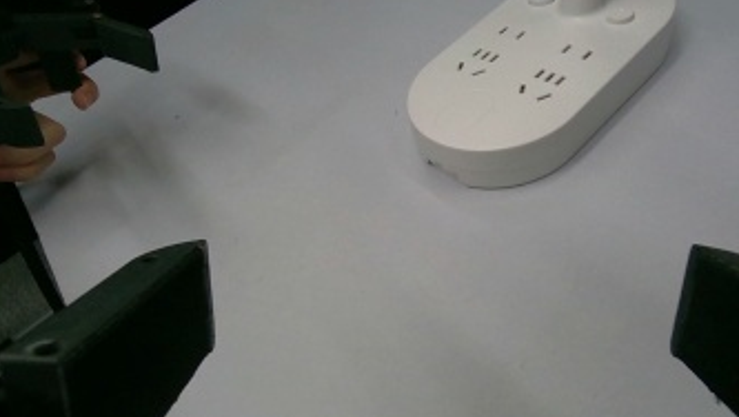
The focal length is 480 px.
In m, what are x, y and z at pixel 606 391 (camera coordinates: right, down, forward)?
(0.091, 0.070, 0.178)

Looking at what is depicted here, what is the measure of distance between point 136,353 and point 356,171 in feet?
0.761

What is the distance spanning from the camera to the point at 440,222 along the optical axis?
0.828 feet

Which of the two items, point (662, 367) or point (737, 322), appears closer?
point (737, 322)

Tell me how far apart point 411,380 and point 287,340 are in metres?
0.067

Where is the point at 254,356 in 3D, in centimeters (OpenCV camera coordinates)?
(-5.6, 7.3, 23.8)

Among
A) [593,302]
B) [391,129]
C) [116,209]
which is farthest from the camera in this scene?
[116,209]

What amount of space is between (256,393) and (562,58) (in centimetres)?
23.2

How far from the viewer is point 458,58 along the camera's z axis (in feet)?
0.935

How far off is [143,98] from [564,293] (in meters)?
0.393

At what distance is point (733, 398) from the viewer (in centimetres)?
7.5

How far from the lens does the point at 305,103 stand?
0.358 metres

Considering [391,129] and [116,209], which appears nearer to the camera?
[391,129]

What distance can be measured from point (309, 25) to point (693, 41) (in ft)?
0.968

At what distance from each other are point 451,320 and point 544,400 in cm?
5.2

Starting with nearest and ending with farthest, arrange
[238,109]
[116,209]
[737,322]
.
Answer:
[737,322] < [116,209] < [238,109]

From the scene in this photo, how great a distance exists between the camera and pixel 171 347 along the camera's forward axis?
7.8 centimetres

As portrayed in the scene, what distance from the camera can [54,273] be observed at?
327 mm

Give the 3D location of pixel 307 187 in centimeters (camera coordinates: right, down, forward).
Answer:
(-3.8, -1.3, 30.2)

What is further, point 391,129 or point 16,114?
point 391,129

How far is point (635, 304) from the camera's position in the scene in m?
0.194

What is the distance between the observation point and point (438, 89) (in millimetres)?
272

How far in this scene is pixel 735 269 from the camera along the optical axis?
72mm
